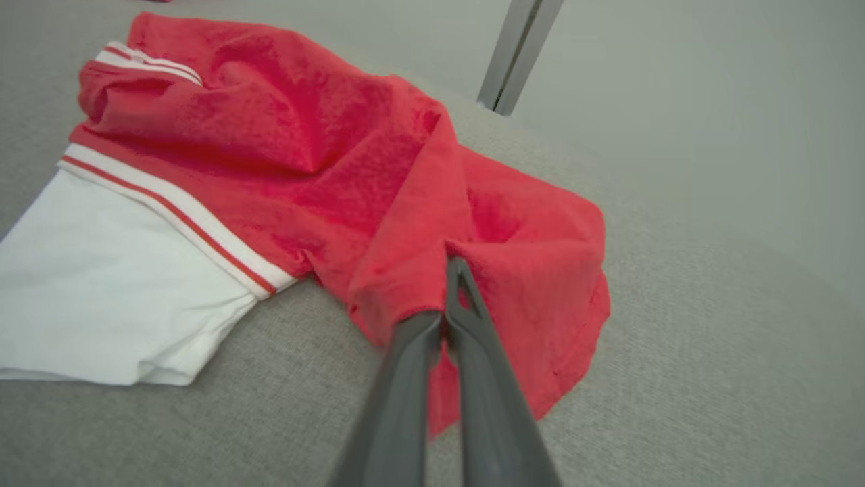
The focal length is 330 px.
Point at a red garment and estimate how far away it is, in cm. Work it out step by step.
Position in the image: (292, 154)
Edge pixels: (80, 78), (609, 309)
Apparent span = √((609 - 80)² + (309 - 78)²) = 577 px
Actual span ≈ 34.7 cm
Distance from the camera = focal length × actual span / apparent span = 330 × 34.7 / 577 = 19.8 cm
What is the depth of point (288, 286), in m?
0.171
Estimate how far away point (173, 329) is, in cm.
14.7
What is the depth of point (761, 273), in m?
0.313
